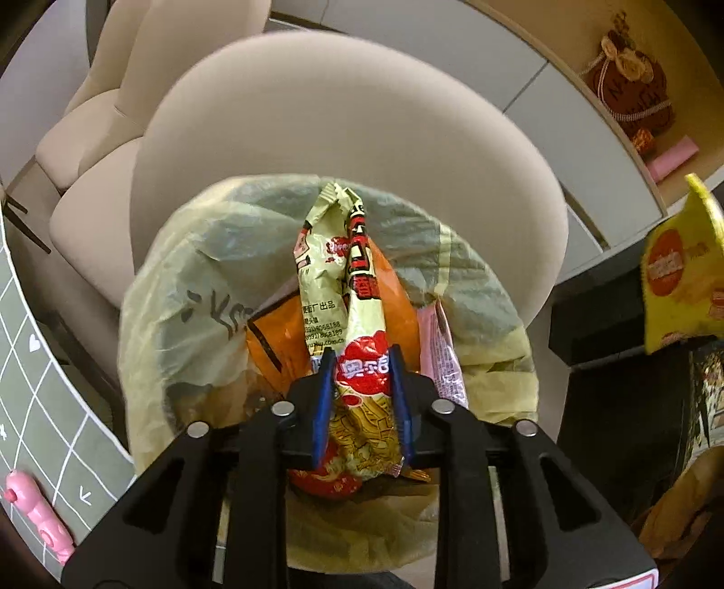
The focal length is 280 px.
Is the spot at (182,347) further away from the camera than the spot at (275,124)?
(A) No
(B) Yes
A
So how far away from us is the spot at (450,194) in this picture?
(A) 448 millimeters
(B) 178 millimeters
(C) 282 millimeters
B
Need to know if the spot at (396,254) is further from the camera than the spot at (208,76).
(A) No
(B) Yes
B
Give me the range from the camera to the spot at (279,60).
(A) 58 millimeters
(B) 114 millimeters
B
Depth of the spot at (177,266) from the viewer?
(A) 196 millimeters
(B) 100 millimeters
B
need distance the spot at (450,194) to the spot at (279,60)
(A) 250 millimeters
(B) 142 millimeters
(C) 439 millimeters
B
